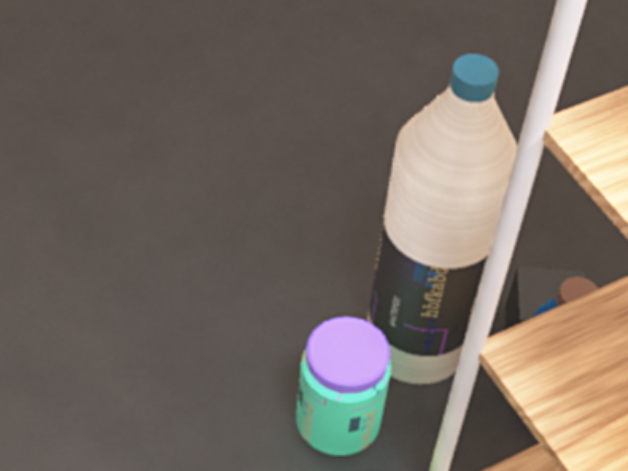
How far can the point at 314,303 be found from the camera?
1120mm

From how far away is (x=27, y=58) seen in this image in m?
1.290

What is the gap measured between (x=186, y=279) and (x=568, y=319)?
1.271 ft

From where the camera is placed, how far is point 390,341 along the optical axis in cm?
104.5

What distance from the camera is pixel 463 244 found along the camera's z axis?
935mm

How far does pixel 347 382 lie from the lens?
3.108 ft

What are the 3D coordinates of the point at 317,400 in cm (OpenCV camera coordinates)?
(0.2, 12.3, 97.2)

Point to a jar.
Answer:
[342,385]

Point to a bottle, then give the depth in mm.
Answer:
[441, 223], 918 mm

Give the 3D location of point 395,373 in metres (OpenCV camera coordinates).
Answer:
(0.067, 0.114, 1.071)

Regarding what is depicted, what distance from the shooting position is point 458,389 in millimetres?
873

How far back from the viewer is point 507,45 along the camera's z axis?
134.8 cm

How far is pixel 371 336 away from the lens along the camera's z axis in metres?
0.975
